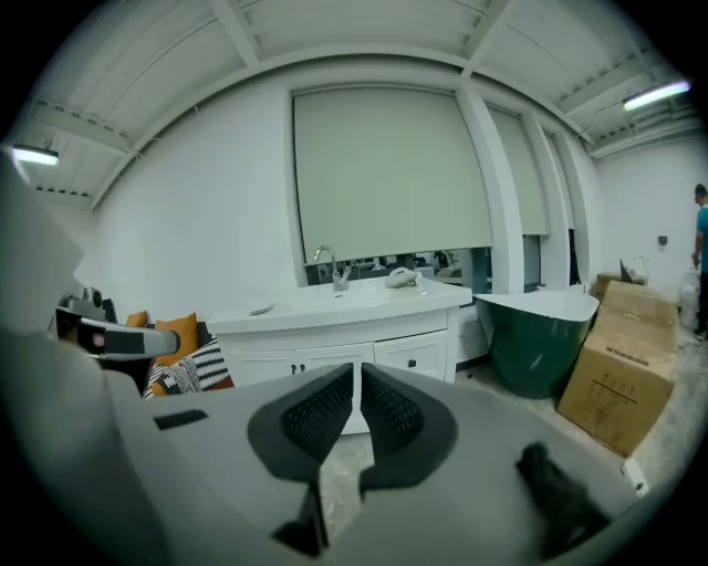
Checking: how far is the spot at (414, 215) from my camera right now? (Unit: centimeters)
119.4 cm

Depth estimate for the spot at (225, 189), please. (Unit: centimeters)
94.1 cm

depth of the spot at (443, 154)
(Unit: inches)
44.5 in

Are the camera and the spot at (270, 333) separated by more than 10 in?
yes

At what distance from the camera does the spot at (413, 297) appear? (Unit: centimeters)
54.9 cm

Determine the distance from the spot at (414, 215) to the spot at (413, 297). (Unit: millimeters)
898 mm

